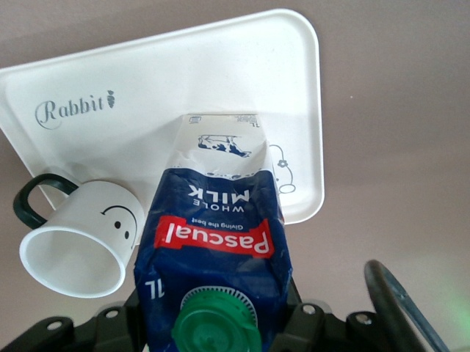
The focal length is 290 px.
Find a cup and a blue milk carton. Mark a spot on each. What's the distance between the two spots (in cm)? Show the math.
Cup: pixel (77, 251), depth ≈ 30.3 cm
Blue milk carton: pixel (213, 271), depth ≈ 10.5 cm
Offset in the image plane ≈ 16.9 cm
Depth offset = 30.3 − 10.5 = 19.8 cm
Total distance = √(offset in the image plane² + depth offset²) = √(16.9² + 19.8²) = 26.0 cm
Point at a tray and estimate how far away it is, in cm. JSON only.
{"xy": [89, 115], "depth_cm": 27.9}
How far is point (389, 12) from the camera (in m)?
0.234
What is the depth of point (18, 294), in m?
0.430
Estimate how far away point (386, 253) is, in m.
0.378
